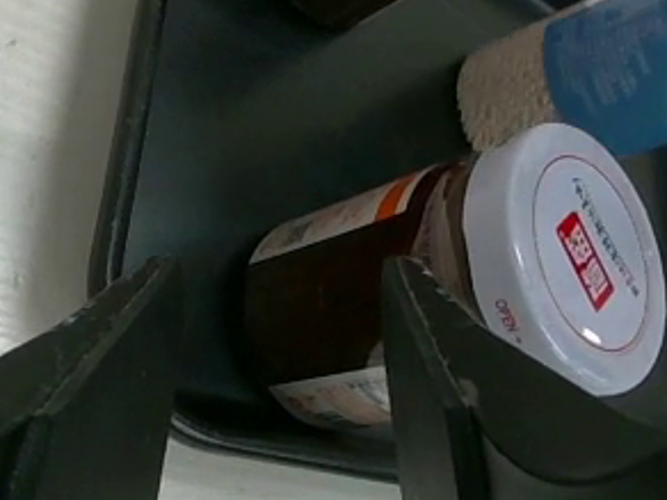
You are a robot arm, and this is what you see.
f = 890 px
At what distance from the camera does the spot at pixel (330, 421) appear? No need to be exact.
241 millimeters

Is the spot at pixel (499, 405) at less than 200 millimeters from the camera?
yes

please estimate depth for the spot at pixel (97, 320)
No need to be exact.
111 millimeters

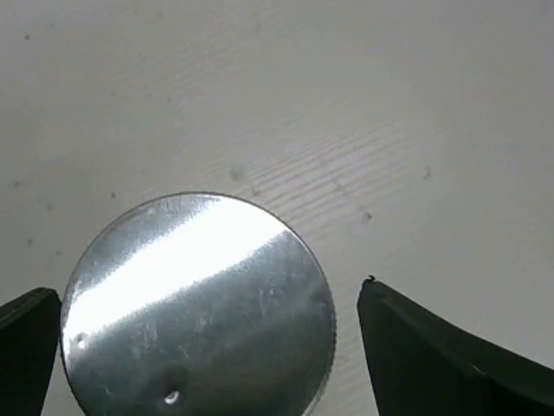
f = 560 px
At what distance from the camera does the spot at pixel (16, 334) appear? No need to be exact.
115 millimeters

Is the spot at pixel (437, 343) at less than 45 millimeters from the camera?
no

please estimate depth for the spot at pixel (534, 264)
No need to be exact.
280 millimeters

